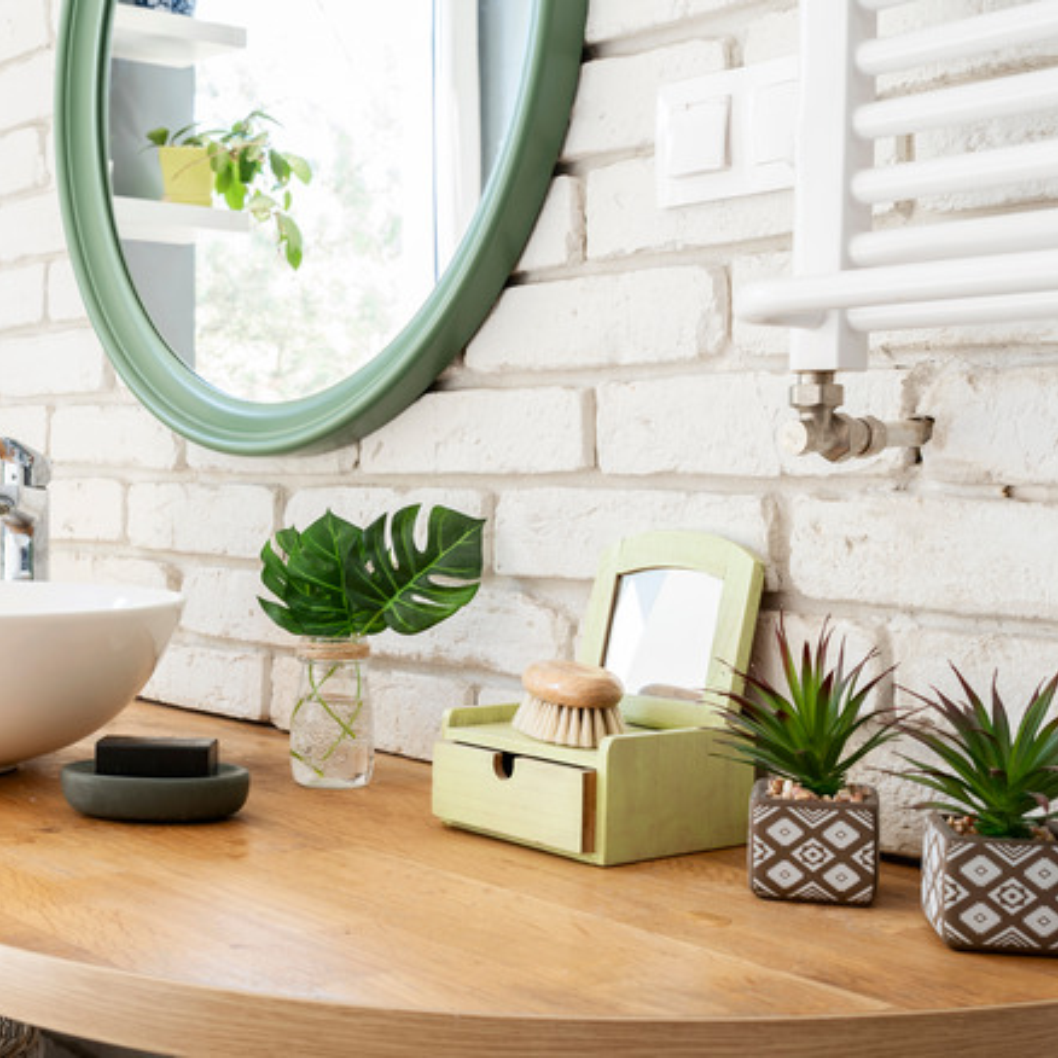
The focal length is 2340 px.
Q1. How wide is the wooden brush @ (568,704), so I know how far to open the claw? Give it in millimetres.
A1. 67

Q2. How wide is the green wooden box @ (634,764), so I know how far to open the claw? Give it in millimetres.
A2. 165

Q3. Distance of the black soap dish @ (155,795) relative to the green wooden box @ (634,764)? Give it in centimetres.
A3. 33.4

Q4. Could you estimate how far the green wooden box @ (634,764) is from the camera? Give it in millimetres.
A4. 1495

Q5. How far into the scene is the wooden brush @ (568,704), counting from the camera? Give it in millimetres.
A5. 1520

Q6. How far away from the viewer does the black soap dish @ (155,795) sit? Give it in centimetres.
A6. 161.2

